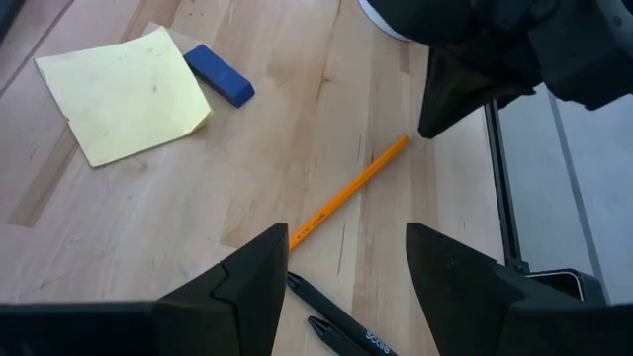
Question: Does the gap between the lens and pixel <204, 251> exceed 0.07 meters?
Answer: yes

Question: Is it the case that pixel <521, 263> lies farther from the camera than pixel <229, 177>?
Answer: yes

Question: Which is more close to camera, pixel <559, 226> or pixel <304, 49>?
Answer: pixel <304, 49>

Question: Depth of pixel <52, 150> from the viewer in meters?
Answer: 0.171 meters

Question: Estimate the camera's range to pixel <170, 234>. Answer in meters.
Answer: 0.178 meters

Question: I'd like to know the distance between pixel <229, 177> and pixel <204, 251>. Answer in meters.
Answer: 0.049 meters

